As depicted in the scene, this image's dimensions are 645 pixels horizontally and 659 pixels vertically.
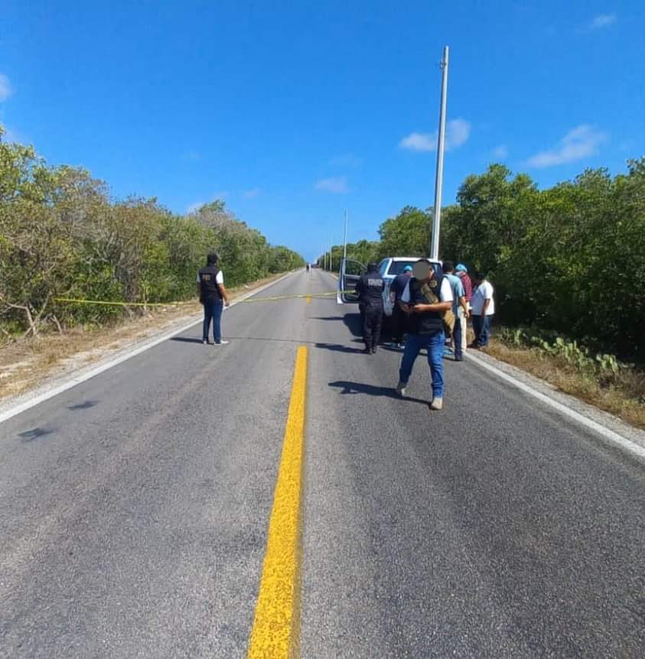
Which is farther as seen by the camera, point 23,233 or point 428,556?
point 23,233

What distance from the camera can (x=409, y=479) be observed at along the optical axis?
339 centimetres

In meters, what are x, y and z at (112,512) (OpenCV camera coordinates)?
(-1.38, 1.20, 2.91)

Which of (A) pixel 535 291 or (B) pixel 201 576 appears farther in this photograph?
(A) pixel 535 291

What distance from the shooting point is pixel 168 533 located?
2.69m

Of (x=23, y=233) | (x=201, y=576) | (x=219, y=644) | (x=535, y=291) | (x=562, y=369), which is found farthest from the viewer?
(x=535, y=291)

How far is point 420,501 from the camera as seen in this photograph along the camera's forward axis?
10.1ft

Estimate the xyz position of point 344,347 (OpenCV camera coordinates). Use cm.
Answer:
(46, 37, 923)

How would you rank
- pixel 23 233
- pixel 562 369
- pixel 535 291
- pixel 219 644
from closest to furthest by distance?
pixel 219 644 → pixel 562 369 → pixel 23 233 → pixel 535 291

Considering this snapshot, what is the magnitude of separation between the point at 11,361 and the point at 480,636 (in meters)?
8.48

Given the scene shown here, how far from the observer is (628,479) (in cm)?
345

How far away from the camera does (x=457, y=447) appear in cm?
401

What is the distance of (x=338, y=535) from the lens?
8.82ft

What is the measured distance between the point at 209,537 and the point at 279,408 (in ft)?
8.10

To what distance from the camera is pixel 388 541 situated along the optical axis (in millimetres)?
2633

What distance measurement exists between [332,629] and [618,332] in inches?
390

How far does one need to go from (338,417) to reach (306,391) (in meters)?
1.08

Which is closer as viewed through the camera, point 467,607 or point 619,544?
point 467,607

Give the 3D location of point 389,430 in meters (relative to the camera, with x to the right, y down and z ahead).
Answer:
(0.67, 1.01, 4.43)

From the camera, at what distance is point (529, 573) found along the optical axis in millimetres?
2371

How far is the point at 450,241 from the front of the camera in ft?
75.7

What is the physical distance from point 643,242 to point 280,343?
7.35 metres

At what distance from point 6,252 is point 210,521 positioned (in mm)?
10095
